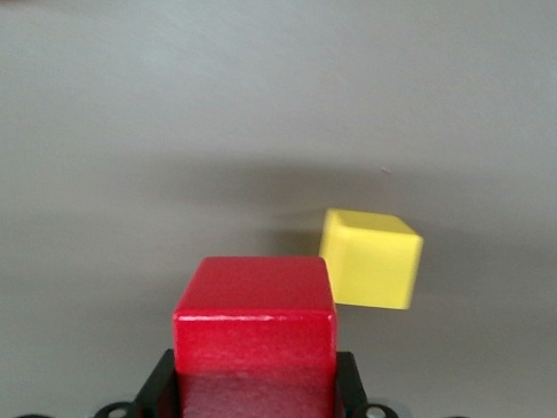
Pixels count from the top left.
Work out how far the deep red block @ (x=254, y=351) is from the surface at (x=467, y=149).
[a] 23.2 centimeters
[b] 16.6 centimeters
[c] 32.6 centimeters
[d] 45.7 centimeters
[a]
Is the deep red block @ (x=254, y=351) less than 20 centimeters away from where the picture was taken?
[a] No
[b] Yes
[b]
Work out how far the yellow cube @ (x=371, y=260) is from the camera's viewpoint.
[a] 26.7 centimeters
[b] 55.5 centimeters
[a]
